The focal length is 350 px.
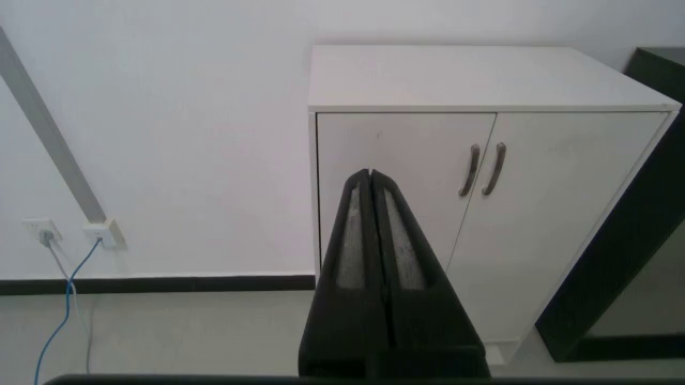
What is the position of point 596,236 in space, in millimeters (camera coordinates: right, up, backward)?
(599, -93, -813)

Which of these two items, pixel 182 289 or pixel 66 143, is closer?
pixel 66 143

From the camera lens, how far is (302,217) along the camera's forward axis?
980 mm

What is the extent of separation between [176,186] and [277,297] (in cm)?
48.5

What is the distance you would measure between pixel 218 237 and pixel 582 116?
903 millimetres

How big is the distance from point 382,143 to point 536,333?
3.091 feet

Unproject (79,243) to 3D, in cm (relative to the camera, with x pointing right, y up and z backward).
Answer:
(-75.4, -13.3, -100.6)

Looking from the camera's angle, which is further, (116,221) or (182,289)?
(182,289)

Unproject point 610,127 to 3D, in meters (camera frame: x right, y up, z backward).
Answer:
(0.396, 0.102, -0.510)

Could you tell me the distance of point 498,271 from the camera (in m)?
0.718

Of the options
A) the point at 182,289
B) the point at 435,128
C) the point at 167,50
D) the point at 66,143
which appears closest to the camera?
the point at 435,128

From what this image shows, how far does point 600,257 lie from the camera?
811 mm

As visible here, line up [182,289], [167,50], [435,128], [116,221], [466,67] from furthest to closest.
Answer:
1. [182,289]
2. [116,221]
3. [167,50]
4. [466,67]
5. [435,128]

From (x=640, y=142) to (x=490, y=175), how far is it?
22.7 centimetres

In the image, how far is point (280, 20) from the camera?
663 mm

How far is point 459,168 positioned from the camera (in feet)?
1.785

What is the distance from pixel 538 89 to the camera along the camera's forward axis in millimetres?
518

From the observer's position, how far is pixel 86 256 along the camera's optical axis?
103.9cm

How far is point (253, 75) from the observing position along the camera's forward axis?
2.377 feet

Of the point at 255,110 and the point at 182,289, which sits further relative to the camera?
the point at 182,289

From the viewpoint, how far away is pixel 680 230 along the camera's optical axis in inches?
25.64

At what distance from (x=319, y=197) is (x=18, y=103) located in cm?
66.9

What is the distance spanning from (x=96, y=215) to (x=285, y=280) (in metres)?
0.561
